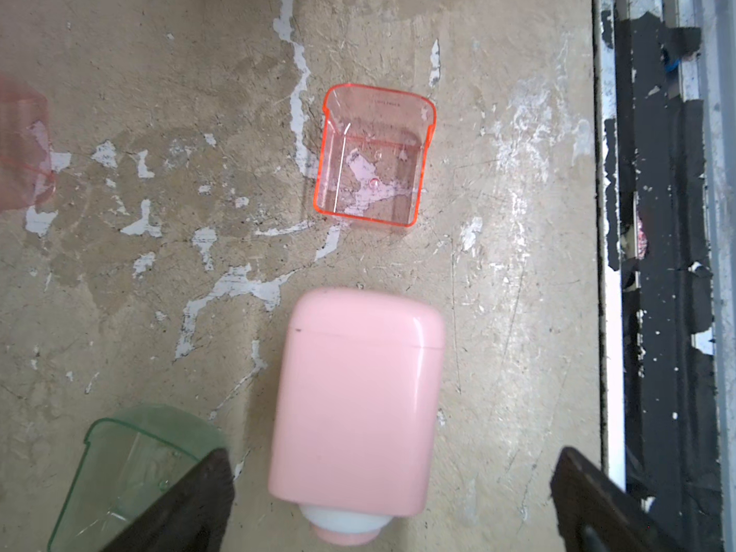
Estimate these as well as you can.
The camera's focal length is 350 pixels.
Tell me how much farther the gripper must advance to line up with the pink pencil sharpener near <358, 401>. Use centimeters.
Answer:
1.8 cm ahead.
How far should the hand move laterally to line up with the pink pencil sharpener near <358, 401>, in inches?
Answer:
Estimate: 0.5 in left.
